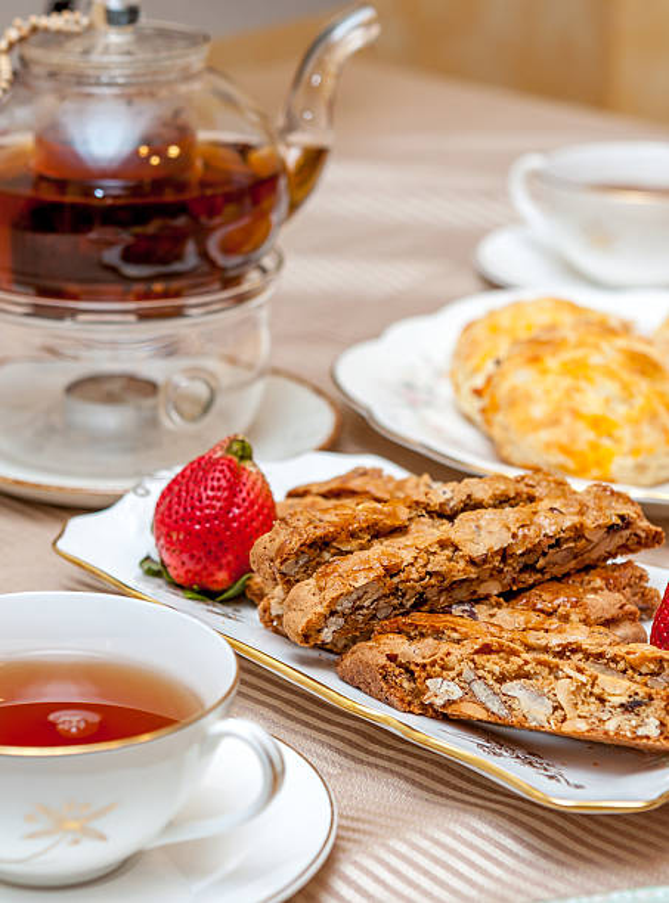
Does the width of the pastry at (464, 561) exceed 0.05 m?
No
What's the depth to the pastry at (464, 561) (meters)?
0.650 m
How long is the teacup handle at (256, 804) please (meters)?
0.043 m
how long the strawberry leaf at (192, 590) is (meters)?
0.035 m
